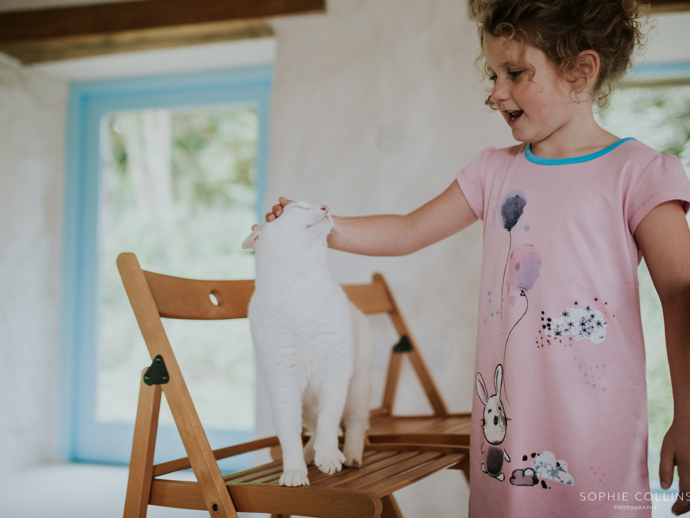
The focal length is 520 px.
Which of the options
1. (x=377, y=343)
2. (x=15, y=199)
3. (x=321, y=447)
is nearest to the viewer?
(x=321, y=447)

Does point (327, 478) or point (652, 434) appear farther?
point (652, 434)

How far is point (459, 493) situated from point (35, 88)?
2330 mm

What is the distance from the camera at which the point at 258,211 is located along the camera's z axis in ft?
7.25

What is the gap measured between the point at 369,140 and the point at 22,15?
1456 mm

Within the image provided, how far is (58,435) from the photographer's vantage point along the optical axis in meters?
2.27

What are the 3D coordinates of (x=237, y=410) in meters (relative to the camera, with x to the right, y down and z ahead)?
(-0.46, 0.65, 2.23)

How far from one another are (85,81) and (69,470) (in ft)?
5.58

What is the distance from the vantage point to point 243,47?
2.05m

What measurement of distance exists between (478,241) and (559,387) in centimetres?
103

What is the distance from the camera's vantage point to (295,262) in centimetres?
87

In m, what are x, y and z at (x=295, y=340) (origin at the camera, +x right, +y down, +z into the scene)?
(-0.08, 0.13, 0.87)

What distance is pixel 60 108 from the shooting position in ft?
7.73

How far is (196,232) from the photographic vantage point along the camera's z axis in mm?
2332

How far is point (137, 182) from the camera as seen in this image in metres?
2.39

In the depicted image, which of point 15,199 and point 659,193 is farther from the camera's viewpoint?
point 15,199

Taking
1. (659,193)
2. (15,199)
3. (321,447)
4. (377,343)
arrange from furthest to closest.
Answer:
(15,199), (377,343), (321,447), (659,193)

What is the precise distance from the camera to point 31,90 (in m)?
2.22

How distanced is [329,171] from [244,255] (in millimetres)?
614

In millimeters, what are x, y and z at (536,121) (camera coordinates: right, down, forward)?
(304, -218, 840)

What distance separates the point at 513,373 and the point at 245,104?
5.99ft

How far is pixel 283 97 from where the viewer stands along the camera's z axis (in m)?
1.91

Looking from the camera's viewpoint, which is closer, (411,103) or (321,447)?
(321,447)
